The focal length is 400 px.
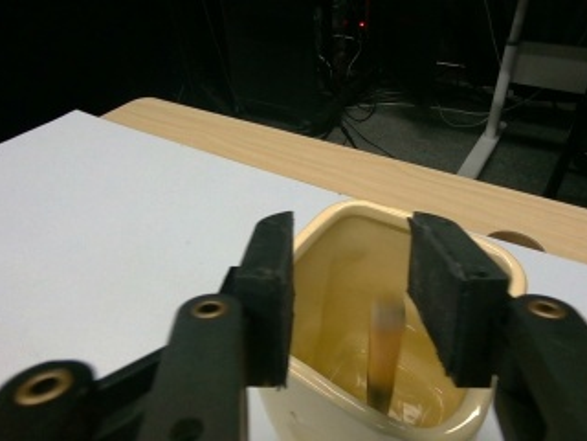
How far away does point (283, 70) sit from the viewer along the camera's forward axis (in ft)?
5.08

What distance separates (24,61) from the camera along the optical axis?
3.852ft

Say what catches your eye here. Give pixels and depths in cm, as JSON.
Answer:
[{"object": "cup", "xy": [408, 405], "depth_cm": 20.6}]

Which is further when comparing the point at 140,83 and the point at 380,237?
the point at 140,83

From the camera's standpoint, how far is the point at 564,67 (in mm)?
1261

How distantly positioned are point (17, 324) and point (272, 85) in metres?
1.45

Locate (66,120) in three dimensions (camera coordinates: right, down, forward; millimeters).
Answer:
(-288, -128, 525)

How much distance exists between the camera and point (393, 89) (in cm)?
192.0

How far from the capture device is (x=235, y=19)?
1.43 metres

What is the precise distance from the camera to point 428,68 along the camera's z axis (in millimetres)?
1645

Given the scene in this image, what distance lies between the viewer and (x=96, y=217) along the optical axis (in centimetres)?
36.5

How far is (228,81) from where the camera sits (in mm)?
1562

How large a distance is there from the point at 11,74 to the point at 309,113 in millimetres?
985

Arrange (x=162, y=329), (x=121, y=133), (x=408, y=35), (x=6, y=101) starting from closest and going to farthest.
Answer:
(x=162, y=329) → (x=121, y=133) → (x=6, y=101) → (x=408, y=35)

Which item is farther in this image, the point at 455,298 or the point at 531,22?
the point at 531,22

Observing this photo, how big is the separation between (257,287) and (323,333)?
14.6cm

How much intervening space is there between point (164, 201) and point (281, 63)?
1.29 metres

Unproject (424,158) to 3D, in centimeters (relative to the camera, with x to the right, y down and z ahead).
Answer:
(50.9, -23.8, 151.2)
